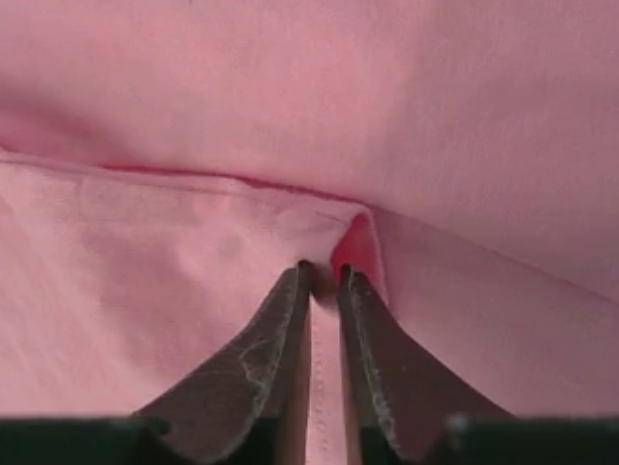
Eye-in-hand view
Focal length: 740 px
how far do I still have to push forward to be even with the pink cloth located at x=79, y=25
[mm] 75 millimeters or so.
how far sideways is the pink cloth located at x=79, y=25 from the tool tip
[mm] About 63 millimeters left, I think.
